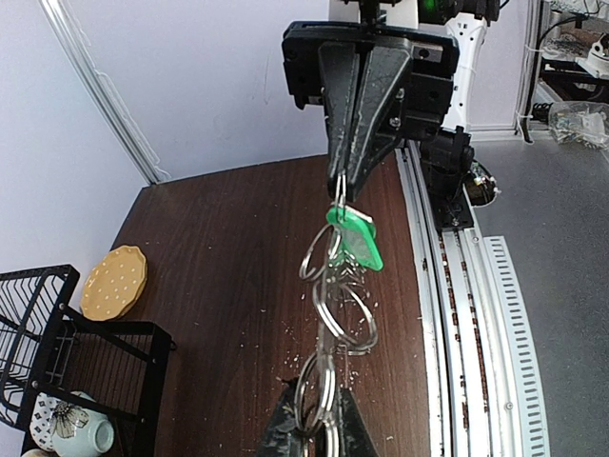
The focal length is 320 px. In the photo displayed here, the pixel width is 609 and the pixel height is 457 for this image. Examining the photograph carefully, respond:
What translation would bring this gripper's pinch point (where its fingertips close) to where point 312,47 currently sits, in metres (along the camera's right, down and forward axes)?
(-0.002, -0.155, 0.059)

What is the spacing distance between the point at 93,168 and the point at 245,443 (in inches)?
27.54

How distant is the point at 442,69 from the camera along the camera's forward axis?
15.4 cm

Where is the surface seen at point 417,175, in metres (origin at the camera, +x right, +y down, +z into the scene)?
(0.211, -0.126, 0.620)

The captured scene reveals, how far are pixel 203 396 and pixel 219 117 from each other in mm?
615

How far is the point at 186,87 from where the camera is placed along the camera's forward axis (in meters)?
0.660

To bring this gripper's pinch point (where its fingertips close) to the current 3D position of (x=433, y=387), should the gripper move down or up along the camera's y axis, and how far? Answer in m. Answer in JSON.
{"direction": "down", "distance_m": 0.145}

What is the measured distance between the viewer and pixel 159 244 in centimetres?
66.0

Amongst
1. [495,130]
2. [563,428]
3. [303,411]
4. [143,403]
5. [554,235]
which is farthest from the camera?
[495,130]

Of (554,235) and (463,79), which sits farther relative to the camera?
(554,235)

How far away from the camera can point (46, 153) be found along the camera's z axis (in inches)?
20.06

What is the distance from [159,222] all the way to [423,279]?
0.600m

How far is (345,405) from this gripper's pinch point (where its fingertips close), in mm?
17

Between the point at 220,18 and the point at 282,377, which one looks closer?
the point at 282,377

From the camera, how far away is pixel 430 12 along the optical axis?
213 millimetres

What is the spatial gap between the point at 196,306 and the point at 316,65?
479mm

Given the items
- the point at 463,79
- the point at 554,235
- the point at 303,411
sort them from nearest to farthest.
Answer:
the point at 303,411 → the point at 463,79 → the point at 554,235

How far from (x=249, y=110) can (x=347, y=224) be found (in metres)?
0.660

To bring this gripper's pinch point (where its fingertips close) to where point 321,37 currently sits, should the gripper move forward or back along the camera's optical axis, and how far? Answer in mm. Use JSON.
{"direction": "forward", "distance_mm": 52}

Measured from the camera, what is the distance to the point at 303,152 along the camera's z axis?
79.2 centimetres

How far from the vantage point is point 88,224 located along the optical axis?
2.087 ft

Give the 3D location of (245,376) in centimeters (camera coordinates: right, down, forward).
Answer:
(-10.0, 20.5, 43.6)

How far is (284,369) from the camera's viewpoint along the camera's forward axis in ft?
1.423

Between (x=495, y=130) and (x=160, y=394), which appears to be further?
(x=495, y=130)

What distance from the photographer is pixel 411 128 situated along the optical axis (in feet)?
0.604

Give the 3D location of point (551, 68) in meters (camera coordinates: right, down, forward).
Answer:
(0.846, -0.604, 0.811)

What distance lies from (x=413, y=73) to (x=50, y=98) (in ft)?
2.528
